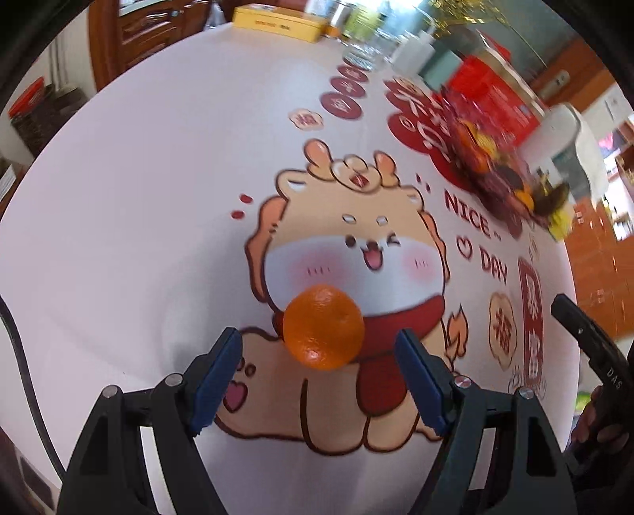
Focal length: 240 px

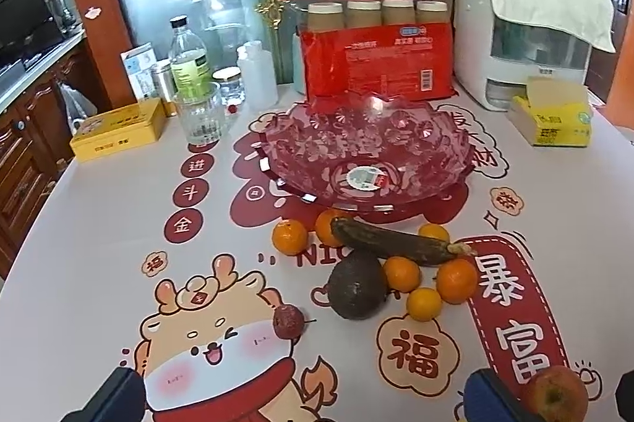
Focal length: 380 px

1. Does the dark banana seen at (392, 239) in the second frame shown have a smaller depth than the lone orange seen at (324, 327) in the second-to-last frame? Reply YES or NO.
NO
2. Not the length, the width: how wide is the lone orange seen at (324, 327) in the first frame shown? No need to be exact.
4 cm
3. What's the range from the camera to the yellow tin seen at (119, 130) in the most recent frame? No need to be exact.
61 cm
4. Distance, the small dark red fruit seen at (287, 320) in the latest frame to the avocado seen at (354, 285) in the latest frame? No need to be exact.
7 cm
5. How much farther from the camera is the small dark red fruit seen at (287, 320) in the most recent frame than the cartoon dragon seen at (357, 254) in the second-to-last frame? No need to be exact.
17 cm
